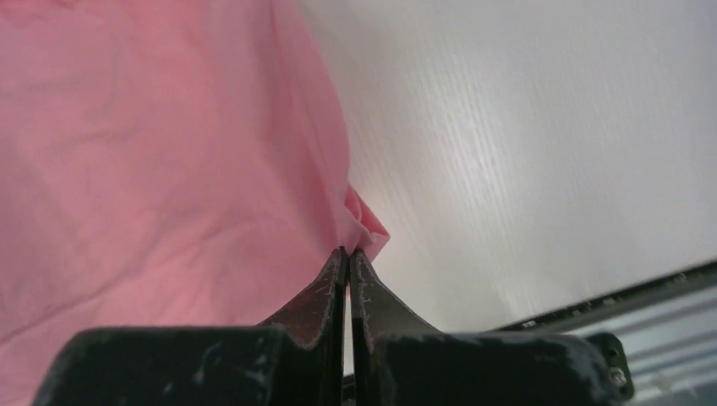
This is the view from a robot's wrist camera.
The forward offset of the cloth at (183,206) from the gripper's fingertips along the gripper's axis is 106 millimeters.
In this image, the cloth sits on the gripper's left.
